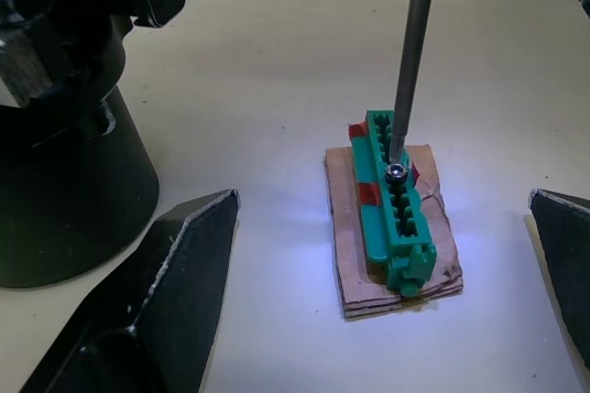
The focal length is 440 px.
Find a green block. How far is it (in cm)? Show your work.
Pixel: (400, 244)
Endpoints: (360, 213), (418, 195)
Apparent size = √((418 − 360)² + (213 − 195)²) = 61 px
True size ≈ 1.3 cm
Distance from the camera = focal length × true size / apparent size = 440 × 1.3 / 61 = 9.4 cm
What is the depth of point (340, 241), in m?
0.099
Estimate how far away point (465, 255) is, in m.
0.100
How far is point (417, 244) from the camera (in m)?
0.086
